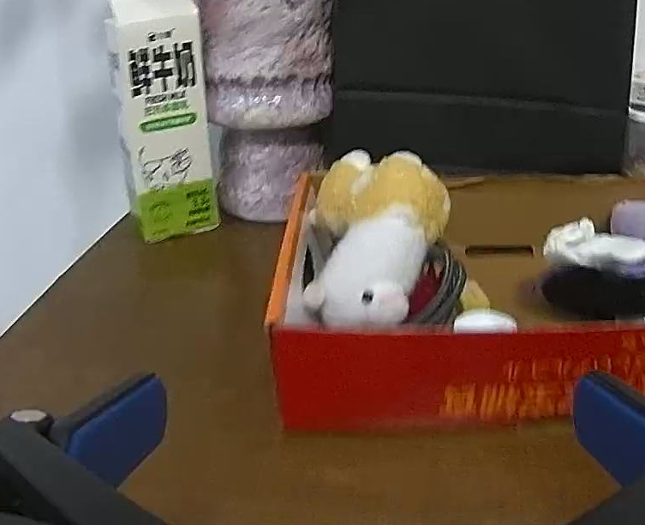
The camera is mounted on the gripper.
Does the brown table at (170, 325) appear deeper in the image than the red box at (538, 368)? Yes
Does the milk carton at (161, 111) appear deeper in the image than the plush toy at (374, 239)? Yes
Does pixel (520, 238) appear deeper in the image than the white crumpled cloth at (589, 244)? Yes
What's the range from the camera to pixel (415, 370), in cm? The depth of pixel (415, 370) is 31.4 cm.
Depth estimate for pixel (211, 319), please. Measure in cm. Pixel (211, 319) appears at a camera distance of 45.1 cm.
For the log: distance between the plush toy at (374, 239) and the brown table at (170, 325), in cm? As the crow flies, the plush toy at (374, 239) to the brown table at (170, 325) is 16.5 cm.
